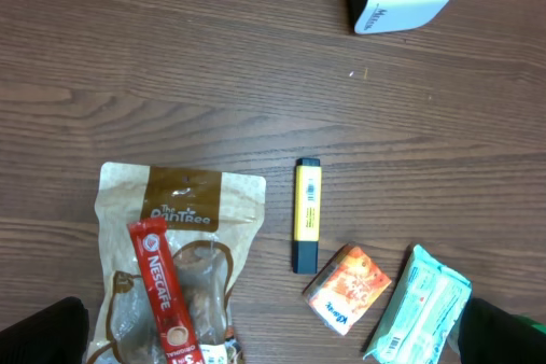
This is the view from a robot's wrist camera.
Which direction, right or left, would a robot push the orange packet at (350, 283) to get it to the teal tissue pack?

right

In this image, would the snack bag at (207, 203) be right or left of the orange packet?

left

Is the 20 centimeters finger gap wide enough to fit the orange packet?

yes

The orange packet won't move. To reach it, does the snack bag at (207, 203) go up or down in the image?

down

